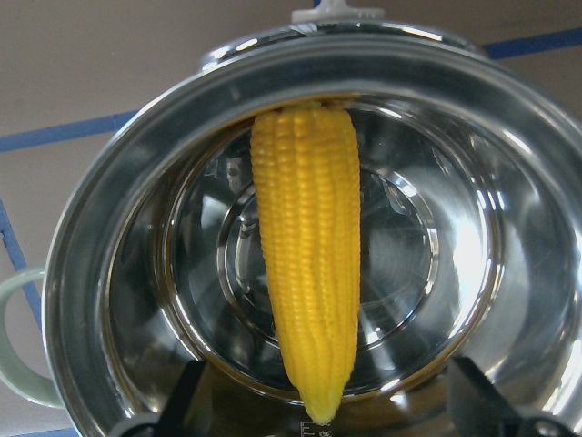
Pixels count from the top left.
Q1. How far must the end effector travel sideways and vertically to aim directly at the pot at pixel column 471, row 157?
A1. Aiming the tool tip at the pot at pixel column 471, row 157 without moving forward requires 0.078 metres to the right and 0.083 metres up.

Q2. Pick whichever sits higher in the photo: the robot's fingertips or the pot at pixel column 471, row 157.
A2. The pot at pixel column 471, row 157 is higher in the photo.

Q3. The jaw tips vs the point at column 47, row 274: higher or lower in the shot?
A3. In the shot, the jaw tips appear lower than the point at column 47, row 274.

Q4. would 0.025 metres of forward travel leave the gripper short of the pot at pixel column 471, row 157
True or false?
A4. true

